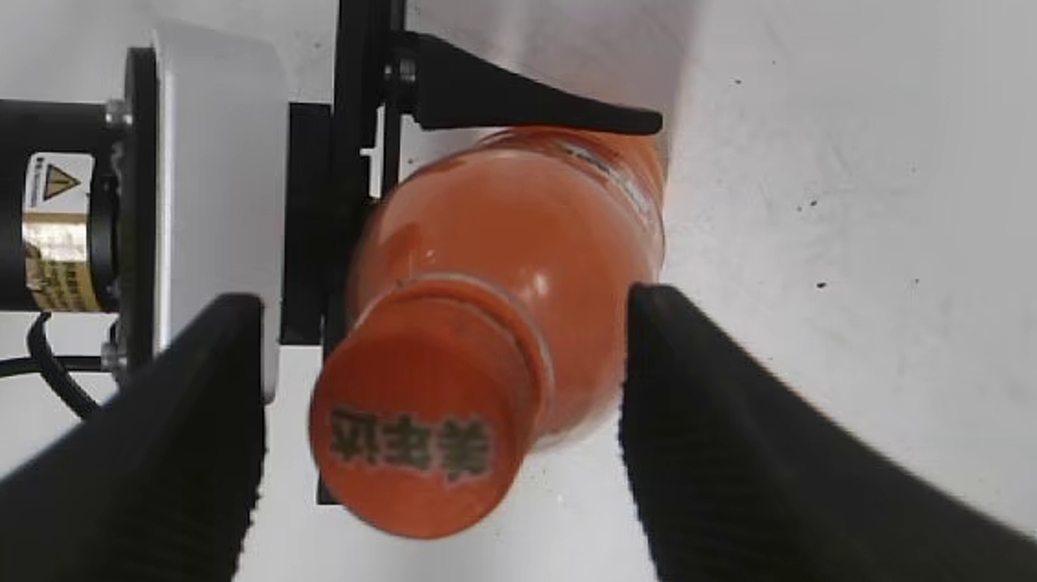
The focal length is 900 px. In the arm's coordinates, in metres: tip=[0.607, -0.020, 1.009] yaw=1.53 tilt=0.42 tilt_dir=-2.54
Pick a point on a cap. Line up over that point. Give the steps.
Cap: at (417, 434)
Going straight down, the gripper lands at: (445, 361)
Gap right in the image ~ -0.001 m
Gap up in the image ~ -0.006 m
Image right, in the arm's axes = (cos(yaw), sin(yaw)) = (cos(1.53), sin(1.53)) = (0.041, 0.999)
Image up, in the arm's axes = (-sin(yaw), cos(yaw)) = (-0.999, 0.041)
Move = gap right * image right + gap up * image up = -0.001 * (0.041, 0.999) + (-0.006) * (-0.999, 0.041) = (0.006, -0.001) m
Goal = tip + move = (0.607, -0.020) + (0.006, -0.001) = (0.613, -0.021) m
Distance to move = sqrt(0.006**2 + (-0.001)**2) = 0.006 m
Lined up already (within 0.02 m)? 0.006 < 0.02, so yes
